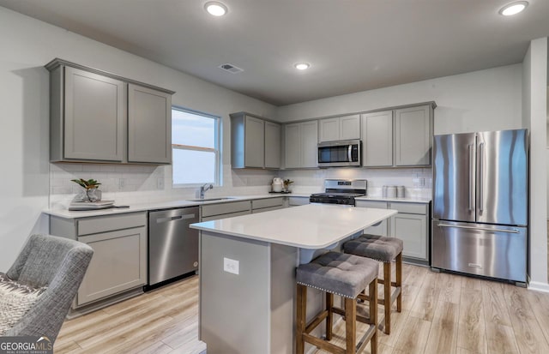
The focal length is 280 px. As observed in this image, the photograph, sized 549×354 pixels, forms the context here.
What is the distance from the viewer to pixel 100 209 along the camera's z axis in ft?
8.97

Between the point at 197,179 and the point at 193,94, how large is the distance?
1.27 metres

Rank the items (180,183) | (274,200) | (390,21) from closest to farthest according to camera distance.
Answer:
(390,21)
(180,183)
(274,200)

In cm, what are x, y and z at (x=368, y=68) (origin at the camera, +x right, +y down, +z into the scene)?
(129, -149, 381)

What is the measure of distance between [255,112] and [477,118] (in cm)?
355

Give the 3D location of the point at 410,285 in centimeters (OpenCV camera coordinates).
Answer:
(154, 123, 316)

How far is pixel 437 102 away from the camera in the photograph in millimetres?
4207

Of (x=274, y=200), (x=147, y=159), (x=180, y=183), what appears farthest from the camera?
(x=274, y=200)

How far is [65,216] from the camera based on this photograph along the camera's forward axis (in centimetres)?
238

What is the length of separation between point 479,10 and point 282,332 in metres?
3.15

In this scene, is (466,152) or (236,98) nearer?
(466,152)

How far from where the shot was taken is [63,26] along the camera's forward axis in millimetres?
2771

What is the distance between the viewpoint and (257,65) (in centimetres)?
372

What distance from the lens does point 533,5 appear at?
2.44 meters

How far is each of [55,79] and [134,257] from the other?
1872mm

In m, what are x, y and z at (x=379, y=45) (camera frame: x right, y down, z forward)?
(1.20, -1.49, 3.17)

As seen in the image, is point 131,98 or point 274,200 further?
point 274,200

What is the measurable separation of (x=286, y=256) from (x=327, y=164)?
3347 millimetres

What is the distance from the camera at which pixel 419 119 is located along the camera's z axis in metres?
4.07

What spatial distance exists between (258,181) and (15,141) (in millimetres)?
3529

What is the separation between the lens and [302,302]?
69.8 inches

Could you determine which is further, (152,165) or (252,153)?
(252,153)

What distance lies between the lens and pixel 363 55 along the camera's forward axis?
3.42 m
